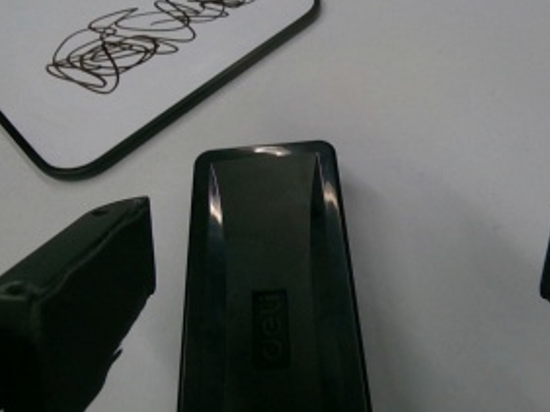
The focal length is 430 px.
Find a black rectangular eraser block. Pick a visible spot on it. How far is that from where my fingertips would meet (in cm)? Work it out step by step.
Where the fingertips would meet: pixel (337, 206), depth ~ 11.2 cm
Black rectangular eraser block: pixel (272, 354), depth ~ 11.5 cm
Ahead = object depth - fingertip depth = 11.5 - 11.2 = 0.3 cm
Right of the fingertips ~ -1.7 cm
Down from the fingertips ~ 4.1 cm
Straight-line distance = sqrt(ahead**2 + right**2 + down**2) = sqrt(0.3**2 + (-1.7)**2 + 4.1**2) = 4.4 cm
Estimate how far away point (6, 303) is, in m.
0.06
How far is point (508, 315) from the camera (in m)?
0.14
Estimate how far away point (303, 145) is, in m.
0.15
